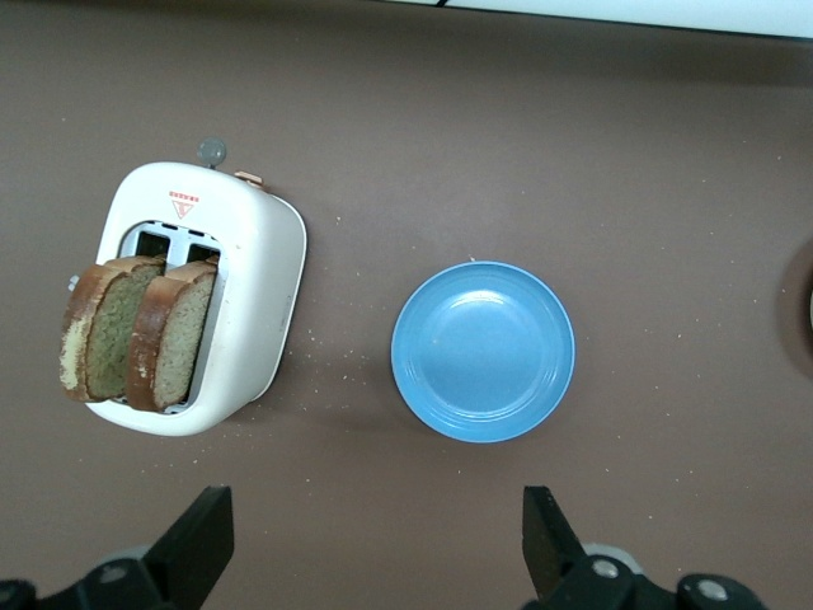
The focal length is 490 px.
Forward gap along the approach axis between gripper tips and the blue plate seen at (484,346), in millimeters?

381mm.

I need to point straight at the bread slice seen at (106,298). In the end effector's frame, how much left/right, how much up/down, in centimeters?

Left: 19.7cm; up: 5.6cm.

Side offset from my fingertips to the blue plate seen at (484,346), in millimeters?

Right: 91mm.

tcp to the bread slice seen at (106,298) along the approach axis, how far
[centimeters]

17.2cm.

